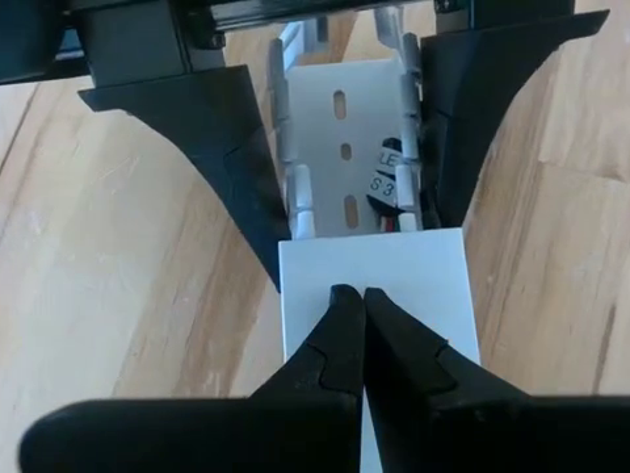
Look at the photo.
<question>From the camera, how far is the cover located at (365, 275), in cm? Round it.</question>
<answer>11cm</answer>
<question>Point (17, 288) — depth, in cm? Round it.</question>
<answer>18cm</answer>
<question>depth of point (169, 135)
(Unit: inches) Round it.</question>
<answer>4in</answer>
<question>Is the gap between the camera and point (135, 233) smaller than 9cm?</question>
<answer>no</answer>
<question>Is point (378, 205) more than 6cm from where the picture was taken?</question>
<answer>yes</answer>
